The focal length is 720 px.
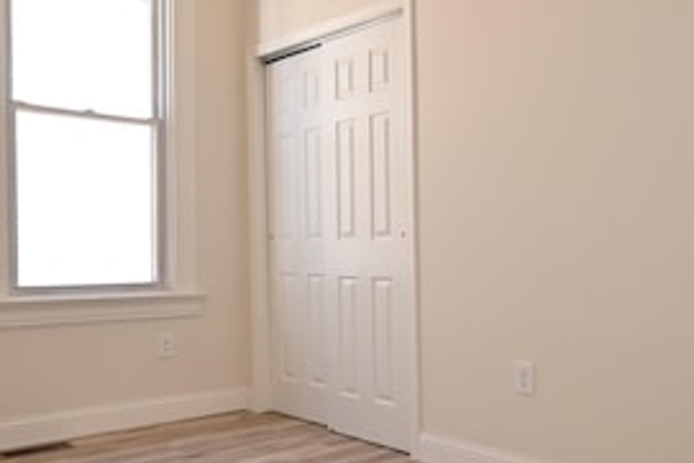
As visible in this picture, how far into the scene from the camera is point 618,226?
2.50m

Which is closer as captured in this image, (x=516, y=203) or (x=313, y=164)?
(x=516, y=203)

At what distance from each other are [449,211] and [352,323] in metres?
0.86

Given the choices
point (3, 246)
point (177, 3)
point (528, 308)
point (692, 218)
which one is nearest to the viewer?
point (692, 218)

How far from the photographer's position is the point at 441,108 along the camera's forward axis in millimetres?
3124

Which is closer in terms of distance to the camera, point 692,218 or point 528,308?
point 692,218

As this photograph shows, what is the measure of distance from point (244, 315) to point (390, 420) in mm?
1259

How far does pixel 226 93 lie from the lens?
166 inches

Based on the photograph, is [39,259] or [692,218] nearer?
[692,218]

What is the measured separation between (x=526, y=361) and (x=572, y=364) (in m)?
0.20

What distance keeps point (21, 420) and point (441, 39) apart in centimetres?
260

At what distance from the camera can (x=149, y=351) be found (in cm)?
383

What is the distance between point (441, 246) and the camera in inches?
122

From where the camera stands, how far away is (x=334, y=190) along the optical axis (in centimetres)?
371

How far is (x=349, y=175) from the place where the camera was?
361 cm

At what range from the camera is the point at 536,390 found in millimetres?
2731

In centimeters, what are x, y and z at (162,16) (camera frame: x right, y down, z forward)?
(-100, -116, 402)

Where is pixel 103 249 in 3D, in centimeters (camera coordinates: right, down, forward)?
(-127, 10, 376)

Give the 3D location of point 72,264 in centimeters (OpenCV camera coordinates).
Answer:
(-139, 18, 365)

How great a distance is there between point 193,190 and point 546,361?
2.20 meters

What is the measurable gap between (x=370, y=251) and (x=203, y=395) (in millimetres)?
1340

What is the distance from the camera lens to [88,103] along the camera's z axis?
375cm

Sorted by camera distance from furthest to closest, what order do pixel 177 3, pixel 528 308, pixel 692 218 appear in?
pixel 177 3, pixel 528 308, pixel 692 218
